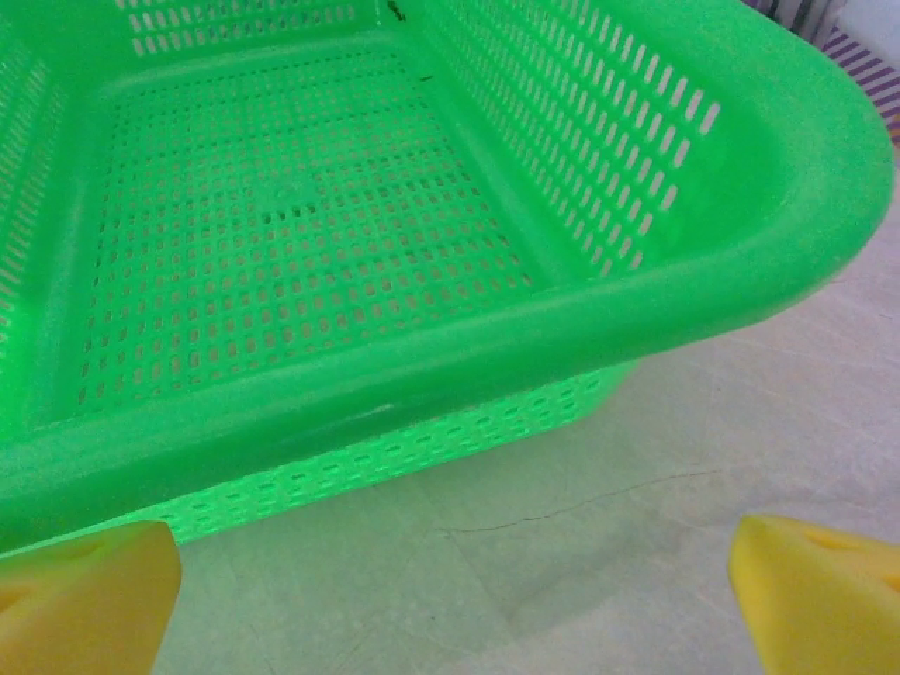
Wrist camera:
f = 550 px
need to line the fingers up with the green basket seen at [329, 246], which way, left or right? Left.
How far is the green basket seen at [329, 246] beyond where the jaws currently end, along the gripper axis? 157 mm.
